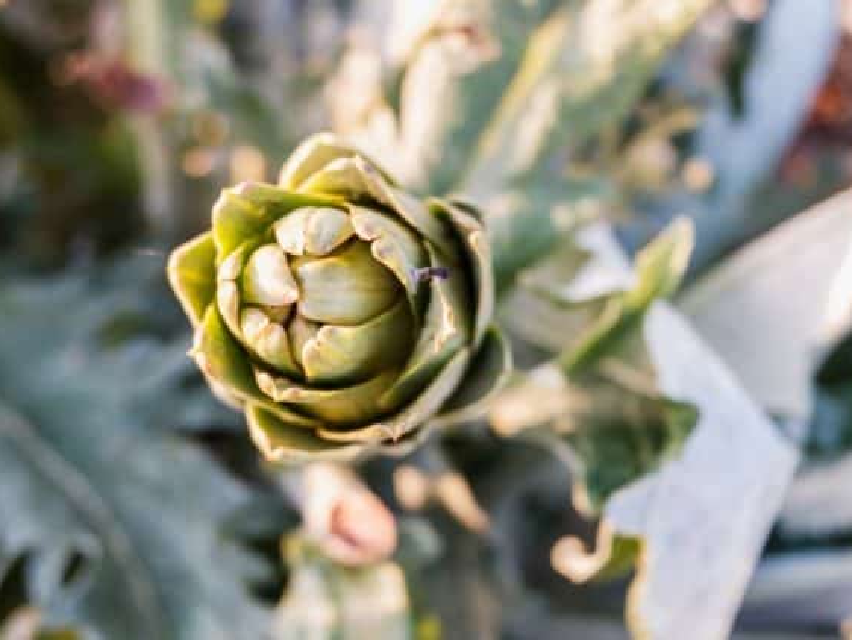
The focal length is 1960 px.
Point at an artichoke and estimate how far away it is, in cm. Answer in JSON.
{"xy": [341, 307], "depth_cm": 46.1}
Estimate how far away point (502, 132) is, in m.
0.585
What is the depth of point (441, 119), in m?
0.583
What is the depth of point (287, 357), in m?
0.464
